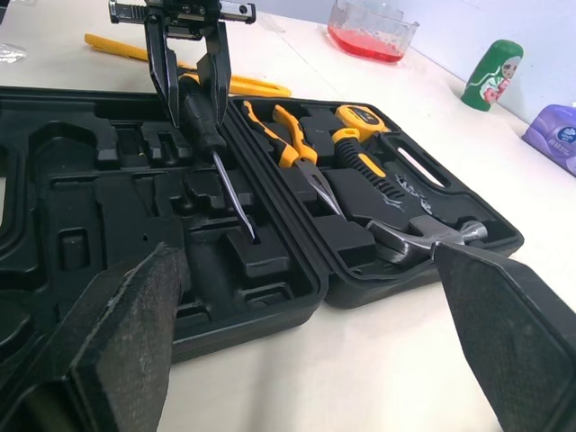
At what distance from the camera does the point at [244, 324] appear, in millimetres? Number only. 166
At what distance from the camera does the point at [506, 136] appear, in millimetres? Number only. 555
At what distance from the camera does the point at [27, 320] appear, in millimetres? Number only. 153
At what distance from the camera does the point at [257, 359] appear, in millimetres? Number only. 177
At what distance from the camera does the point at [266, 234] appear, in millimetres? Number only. 220
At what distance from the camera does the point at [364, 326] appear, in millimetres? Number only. 208
